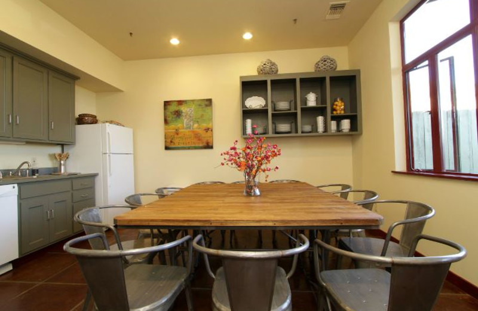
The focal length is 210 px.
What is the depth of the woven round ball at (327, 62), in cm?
351.2
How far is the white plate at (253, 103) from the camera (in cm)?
376.4
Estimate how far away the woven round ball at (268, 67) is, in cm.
355.1
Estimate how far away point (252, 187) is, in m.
1.936
